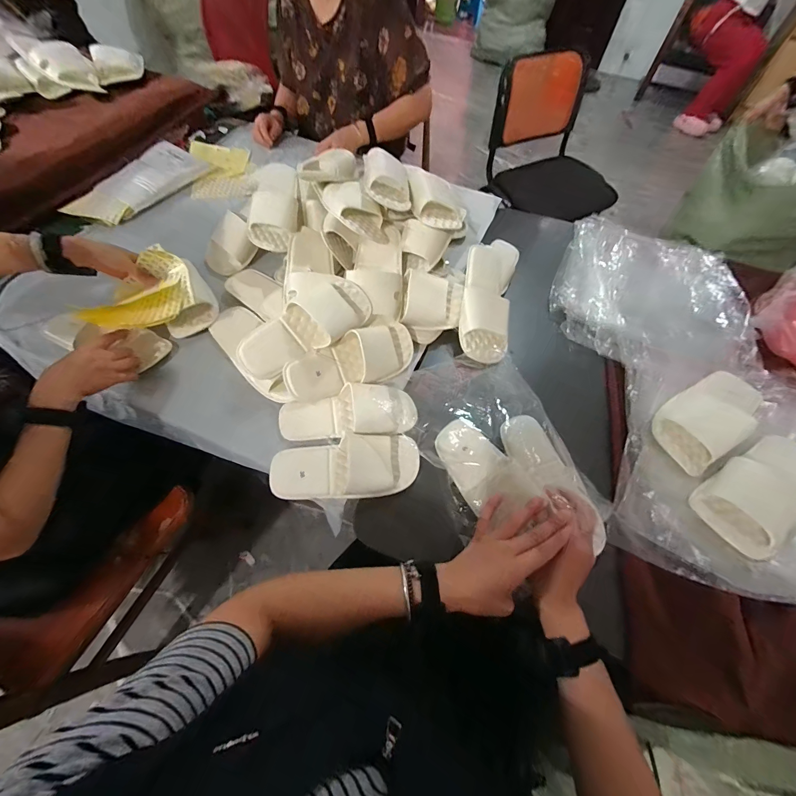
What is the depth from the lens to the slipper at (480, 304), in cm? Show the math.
Edges: (486, 245), (481, 364)
Actual size parallel to the image plane ≈ 25.4 cm
Size in pixels = √((486 − 481)² + (364 − 245)²) = 119 px
Focal length ≈ 340 px
Distance from the camera = focal length × actual size / size in pixels = 340 × 25.4 / 119 = 72.6 cm
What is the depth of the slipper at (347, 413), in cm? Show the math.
Edges: (277, 417), (415, 405)
Actual size parallel to the image plane ≈ 23.9 cm
Size in pixels = √((415 − 277)² + (417 − 405)²) = 139 px
Distance from the camera = focal length × actual size / size in pixels = 340 × 23.9 / 139 = 58.5 cm
